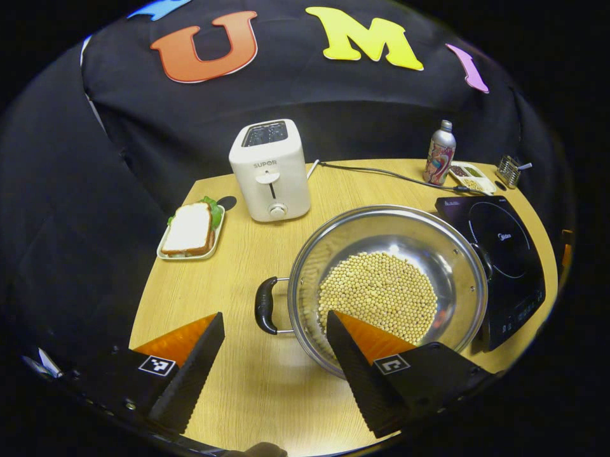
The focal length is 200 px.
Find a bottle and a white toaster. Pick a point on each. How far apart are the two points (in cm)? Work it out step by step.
Bottle: pixel (436, 154), depth ≈ 31.2 cm
White toaster: pixel (267, 160), depth ≈ 27.7 cm
Difference in the image plane ≈ 36.6 cm
Depth difference = 31.2 − 27.7 = 3.5 cm
Total distance = √(difference in the image plane² + depth difference²) = √(36.6² + 3.5²) = 36.8 cm
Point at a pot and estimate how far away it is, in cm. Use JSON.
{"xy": [391, 229], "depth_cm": 26.2}
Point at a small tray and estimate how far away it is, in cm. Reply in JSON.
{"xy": [160, 254], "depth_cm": 34.5}
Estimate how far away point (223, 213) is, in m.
0.399
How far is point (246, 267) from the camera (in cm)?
32.1
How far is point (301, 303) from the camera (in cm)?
20.9
